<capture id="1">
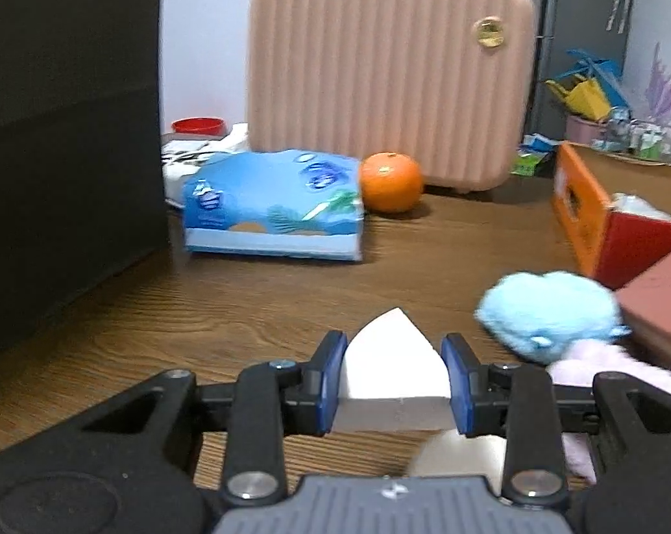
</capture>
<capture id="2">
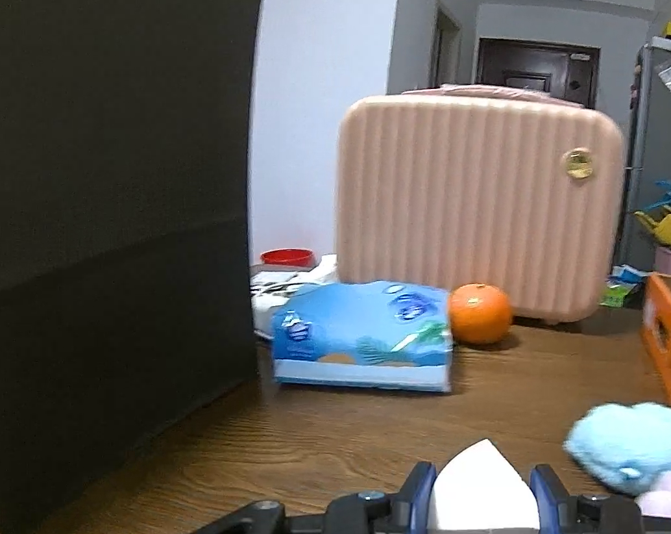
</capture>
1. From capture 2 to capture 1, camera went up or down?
Down
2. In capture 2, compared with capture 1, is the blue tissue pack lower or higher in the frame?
Lower
